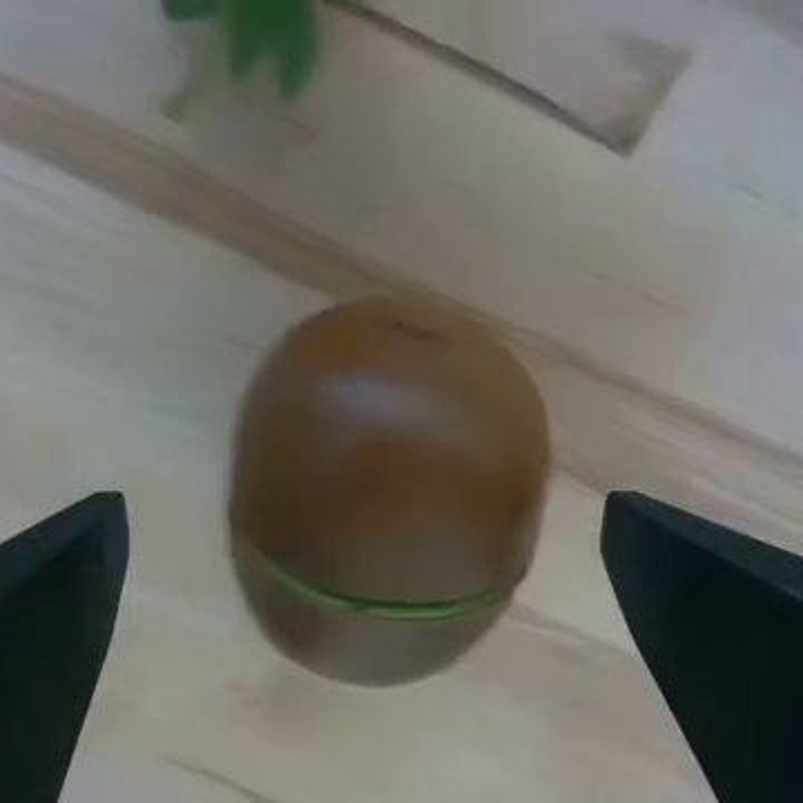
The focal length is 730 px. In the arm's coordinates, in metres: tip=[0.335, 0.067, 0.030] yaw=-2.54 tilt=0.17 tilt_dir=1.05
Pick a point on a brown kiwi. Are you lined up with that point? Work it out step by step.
Brown kiwi: pixel (387, 489)
Spot straight below the gripper: (388, 526)
Offset right in the image ≈ -0.001 m
Offset up in the image ≈ 0.009 m
Image right, in the arm's axes = (cos(yaw), sin(yaw)) = (cos(-2.54), sin(-2.54)) = (-0.824, -0.566)
Image up, in the arm's axes = (-sin(yaw), cos(yaw)) = (0.566, -0.824)
Move = offset right * image right + offset up * image up = -0.001 * (-0.824, -0.566) + 0.009 * (0.566, -0.824) = (0.006, -0.007) m
Goal = tip + move = (0.335, 0.067) + (0.006, -0.007) = (0.341, 0.060) m
Distance to move = sqrt(0.006^2 + (-0.007)^2) = 0.009 m
Lined up (within 0.02 m)? 0.009 < 0.02, so yes
